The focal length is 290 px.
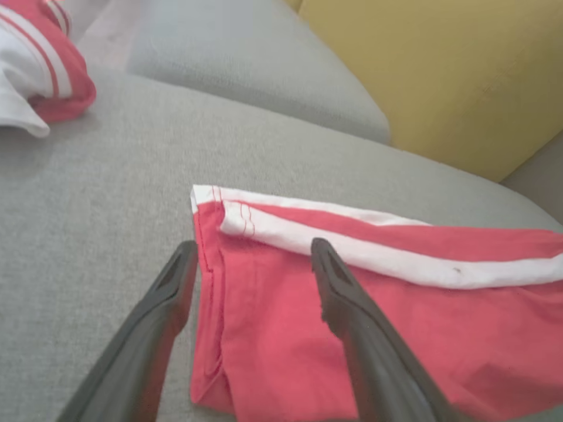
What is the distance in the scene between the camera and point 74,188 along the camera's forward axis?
0.527ft

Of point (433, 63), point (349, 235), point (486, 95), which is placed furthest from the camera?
point (433, 63)

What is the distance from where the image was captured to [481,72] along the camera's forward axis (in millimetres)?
582

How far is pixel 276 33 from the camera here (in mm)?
695

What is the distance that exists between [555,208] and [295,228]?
812 mm

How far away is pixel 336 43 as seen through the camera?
1025 millimetres

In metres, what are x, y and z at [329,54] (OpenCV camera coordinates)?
(0.138, -0.458, 0.866)

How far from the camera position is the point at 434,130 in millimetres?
657

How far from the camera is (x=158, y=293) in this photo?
0.250ft

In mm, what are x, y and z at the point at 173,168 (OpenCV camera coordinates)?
(-80, -32, 207)

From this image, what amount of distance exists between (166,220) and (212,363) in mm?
90

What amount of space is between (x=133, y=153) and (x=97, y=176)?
36mm

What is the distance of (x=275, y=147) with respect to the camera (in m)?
0.29

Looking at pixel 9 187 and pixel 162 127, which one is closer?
pixel 9 187

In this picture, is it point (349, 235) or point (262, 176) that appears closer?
point (349, 235)

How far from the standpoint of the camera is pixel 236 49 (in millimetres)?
535

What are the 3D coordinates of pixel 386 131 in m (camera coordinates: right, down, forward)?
(0.234, -0.178, 0.676)

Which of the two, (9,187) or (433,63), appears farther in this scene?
(433,63)

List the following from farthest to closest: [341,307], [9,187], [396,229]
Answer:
[396,229] > [9,187] > [341,307]

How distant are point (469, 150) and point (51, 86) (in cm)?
74.6

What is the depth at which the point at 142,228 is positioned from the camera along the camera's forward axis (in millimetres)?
161

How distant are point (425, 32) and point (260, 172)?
2.272 feet

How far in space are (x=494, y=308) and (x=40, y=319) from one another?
27.9 centimetres
